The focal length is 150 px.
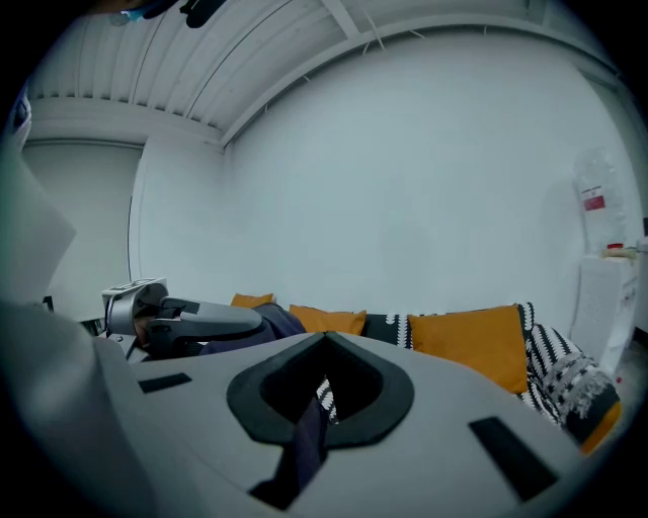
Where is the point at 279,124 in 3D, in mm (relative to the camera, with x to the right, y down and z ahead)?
(-459, -1317, 1246)

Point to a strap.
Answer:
(307,434)

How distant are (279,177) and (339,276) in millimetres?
989

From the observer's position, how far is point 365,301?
902 mm

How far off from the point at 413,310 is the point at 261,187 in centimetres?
158.7

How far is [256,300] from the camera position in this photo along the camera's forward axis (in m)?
1.300

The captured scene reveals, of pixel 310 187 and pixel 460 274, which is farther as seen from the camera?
pixel 310 187

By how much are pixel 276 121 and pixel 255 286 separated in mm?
1733

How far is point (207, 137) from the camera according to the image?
1.484m

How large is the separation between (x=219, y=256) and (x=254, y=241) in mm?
611

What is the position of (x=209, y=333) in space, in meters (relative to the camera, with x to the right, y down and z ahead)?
(-0.091, 0.062, 0.095)

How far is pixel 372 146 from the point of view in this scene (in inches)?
32.98

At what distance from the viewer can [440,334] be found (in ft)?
1.794

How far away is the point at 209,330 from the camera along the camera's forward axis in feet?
0.313

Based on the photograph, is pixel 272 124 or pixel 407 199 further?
pixel 272 124

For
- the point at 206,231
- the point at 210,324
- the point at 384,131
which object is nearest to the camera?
the point at 210,324

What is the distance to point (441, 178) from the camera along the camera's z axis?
657mm

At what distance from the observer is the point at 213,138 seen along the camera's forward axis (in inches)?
61.07
